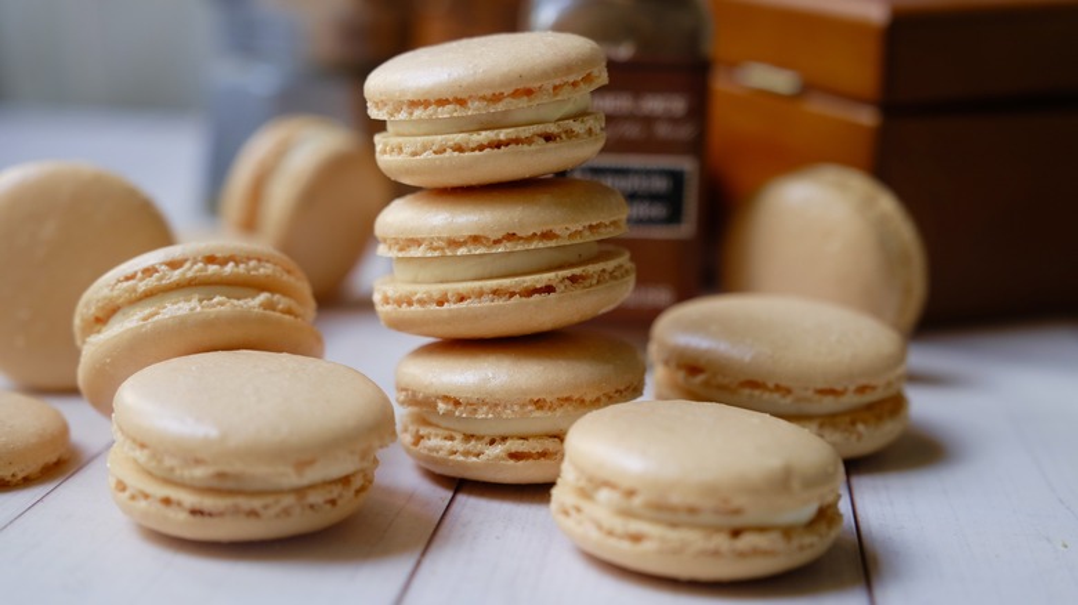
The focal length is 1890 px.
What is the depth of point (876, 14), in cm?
43.0
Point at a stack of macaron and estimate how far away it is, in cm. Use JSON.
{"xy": [500, 252], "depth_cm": 32.9}
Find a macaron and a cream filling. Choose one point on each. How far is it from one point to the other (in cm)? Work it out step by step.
Macaron: pixel (697, 492), depth ≈ 29.0 cm
Cream filling: pixel (248, 467), depth ≈ 29.5 cm
Difference across the image ≈ 7.0 cm
Depth difference = 29.5 − 29.0 = 0.5 cm
Straight-line distance = √(difference across the image² + depth difference²) = √(7.0² + 0.5²) = 7.0 cm
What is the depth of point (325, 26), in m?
0.503
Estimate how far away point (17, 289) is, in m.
0.377
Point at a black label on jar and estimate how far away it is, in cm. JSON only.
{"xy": [651, 191], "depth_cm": 42.8}
